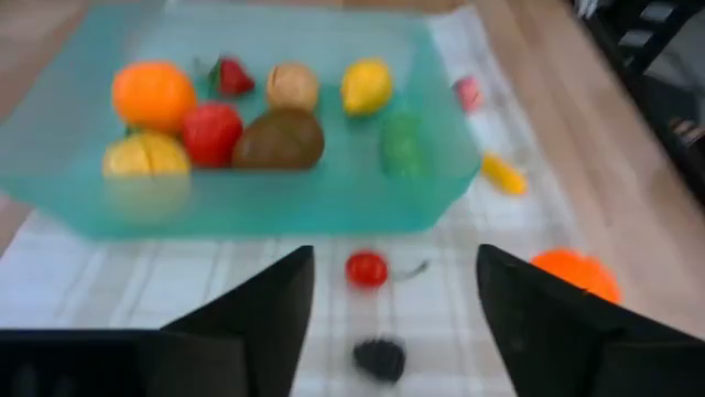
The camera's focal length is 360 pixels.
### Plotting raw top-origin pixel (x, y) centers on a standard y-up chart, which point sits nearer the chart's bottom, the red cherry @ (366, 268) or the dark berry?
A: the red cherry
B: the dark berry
A

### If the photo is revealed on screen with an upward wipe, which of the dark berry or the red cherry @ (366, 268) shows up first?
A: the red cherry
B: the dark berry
B

